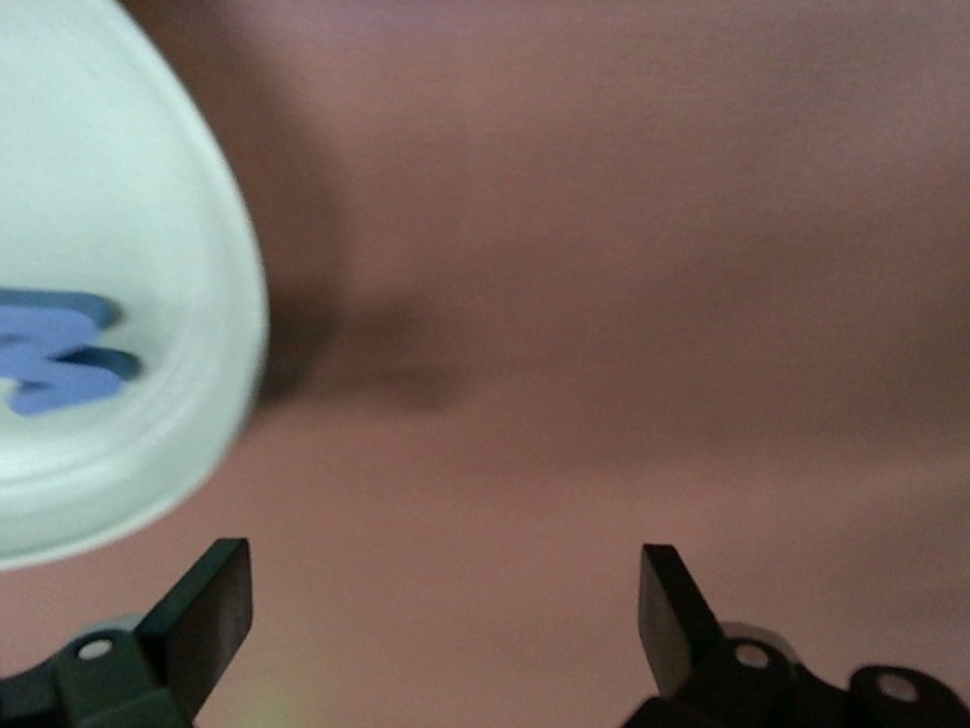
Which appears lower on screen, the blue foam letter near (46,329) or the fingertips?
In the frame, the fingertips appear lower than the blue foam letter near (46,329).
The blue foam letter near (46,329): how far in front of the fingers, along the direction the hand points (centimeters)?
0.9 centimeters forward.
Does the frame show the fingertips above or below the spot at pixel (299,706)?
In the frame, the fingertips are above the spot at pixel (299,706).
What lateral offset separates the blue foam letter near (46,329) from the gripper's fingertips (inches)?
Looks like 4.1 inches to the left.
